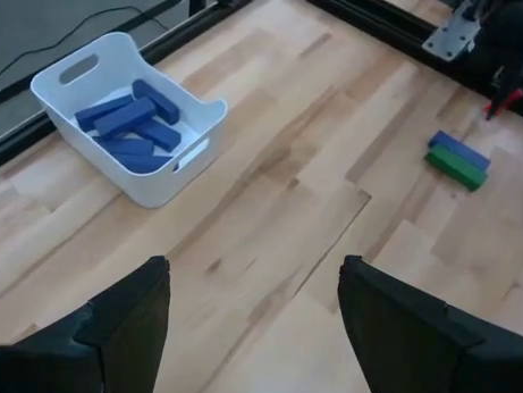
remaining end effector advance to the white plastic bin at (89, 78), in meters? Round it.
approximately 0.39 meters

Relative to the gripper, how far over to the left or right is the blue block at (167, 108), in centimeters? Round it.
left: 8 centimeters

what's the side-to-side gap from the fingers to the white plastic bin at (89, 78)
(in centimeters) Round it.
left: 18 centimeters

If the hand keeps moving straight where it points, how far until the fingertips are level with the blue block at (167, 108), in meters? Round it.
approximately 0.38 meters

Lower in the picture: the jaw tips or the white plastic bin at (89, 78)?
the jaw tips

